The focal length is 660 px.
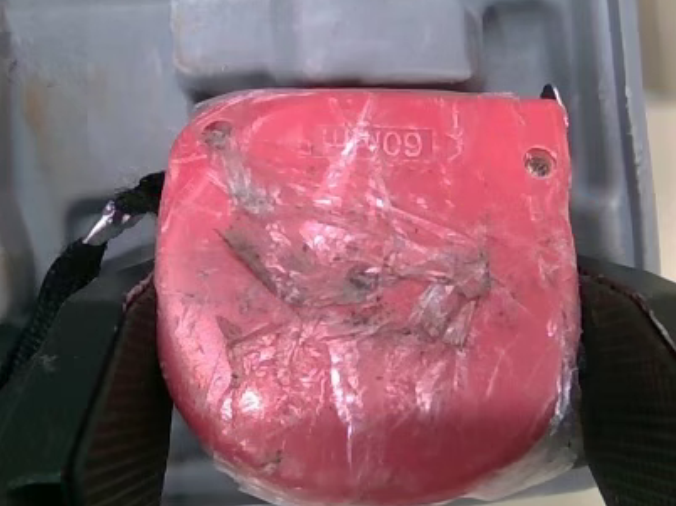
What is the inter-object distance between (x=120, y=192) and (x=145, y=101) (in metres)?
0.016

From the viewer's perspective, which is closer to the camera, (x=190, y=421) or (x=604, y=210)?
(x=190, y=421)

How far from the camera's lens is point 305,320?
8.0 cm

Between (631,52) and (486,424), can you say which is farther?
(631,52)

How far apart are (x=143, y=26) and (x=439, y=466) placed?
0.267ft

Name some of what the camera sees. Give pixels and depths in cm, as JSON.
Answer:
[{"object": "tool case", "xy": [19, 19], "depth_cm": 10.3}, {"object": "tape measure", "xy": [362, 305], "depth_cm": 8.1}]

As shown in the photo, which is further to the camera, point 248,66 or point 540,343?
point 248,66

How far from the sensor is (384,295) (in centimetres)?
8.1

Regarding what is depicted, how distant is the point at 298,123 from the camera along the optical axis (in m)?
0.087

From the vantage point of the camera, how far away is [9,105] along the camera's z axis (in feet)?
0.335

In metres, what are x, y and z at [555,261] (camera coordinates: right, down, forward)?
(0.027, 0.001, 0.085)

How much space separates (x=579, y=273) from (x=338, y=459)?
42 mm

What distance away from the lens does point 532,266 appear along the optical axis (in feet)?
0.276

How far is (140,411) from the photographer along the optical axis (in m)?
0.078

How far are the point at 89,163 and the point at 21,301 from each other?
0.96 inches

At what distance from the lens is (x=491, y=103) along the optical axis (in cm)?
9.0

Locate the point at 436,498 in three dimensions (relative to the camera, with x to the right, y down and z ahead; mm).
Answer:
(12, 29, 80)

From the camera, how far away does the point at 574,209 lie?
0.349ft
